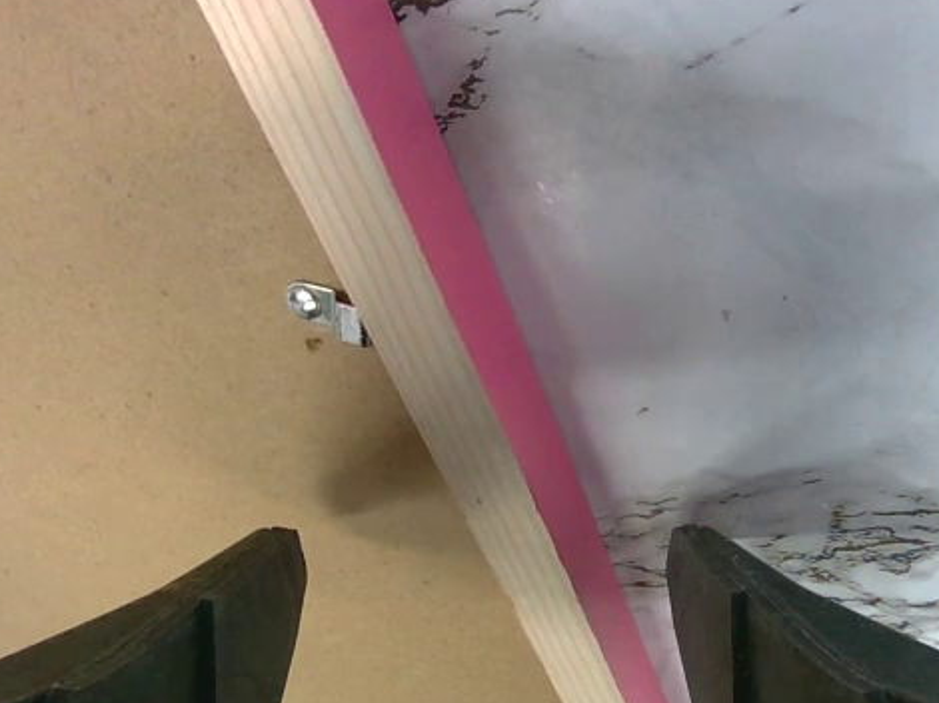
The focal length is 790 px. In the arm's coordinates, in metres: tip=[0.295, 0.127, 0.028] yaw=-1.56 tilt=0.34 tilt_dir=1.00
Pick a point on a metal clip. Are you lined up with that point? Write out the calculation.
Metal clip: at (322, 306)
Spot straight below the gripper: (484, 545)
Offset right in the image ≈ -0.032 m
Offset up in the image ≈ 0.041 m
Image right, in the arm's axes = (cos(yaw), sin(yaw)) = (cos(-1.56), sin(-1.56)) = (0.011, -1.000)
Image up, in the arm's axes = (-sin(yaw), cos(yaw)) = (1.000, 0.011)
Move = offset right × image right + offset up × image up = -0.032 × (0.011, -1.000) + 0.041 × (1.000, 0.011) = (0.041, 0.032) m
Goal = tip + move = (0.295, 0.127) + (0.041, 0.032) = (0.336, 0.159) m
Distance to move = √(0.041² + 0.032²) = 0.052 m
Lined up (within 0.02 m)? 0.052 ≥ 0.02, so no
